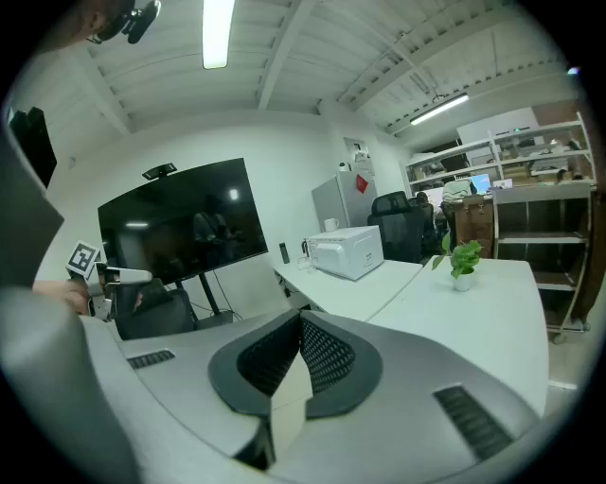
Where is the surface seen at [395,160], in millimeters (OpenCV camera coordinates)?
(2187, -1793, 2609)

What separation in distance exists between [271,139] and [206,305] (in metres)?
2.049

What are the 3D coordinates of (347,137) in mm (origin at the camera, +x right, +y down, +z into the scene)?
(695, -1456, 1722)

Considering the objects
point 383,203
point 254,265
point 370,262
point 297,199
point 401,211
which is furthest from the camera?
point 297,199

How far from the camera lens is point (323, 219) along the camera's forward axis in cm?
168.4

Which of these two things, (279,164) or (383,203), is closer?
(383,203)

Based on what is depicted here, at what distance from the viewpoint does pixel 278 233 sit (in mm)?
1594

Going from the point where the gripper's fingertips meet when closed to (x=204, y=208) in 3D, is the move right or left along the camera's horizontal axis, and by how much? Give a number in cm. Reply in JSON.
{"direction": "left", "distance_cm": 60.9}

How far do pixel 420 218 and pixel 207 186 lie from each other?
1540 millimetres

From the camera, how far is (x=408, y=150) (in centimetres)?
296.2

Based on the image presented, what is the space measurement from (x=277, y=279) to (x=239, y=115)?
207.3 centimetres

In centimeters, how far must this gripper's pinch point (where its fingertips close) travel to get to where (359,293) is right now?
64.0

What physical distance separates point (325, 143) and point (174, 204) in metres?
2.007

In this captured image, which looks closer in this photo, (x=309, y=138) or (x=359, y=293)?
(x=359, y=293)

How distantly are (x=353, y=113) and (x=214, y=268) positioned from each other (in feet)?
9.419

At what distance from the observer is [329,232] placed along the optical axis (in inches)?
43.07

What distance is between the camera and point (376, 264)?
32.12 inches

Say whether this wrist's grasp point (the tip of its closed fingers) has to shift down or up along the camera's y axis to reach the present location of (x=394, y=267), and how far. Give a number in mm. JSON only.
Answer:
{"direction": "down", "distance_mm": 114}

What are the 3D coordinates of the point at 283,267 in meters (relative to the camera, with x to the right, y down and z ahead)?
(-0.145, 0.281, 1.387)

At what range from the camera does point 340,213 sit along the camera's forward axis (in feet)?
4.474

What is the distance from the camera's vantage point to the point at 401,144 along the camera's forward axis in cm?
281.6

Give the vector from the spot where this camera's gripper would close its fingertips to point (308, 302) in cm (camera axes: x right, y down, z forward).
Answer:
(13.1, 73.8, 158.1)

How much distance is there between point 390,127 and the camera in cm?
253.0

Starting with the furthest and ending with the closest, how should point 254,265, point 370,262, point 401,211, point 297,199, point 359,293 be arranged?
1. point 297,199
2. point 254,265
3. point 401,211
4. point 370,262
5. point 359,293

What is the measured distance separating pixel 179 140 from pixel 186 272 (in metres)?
1.500

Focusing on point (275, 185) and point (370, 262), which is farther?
point (275, 185)

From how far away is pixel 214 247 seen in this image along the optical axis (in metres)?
0.869
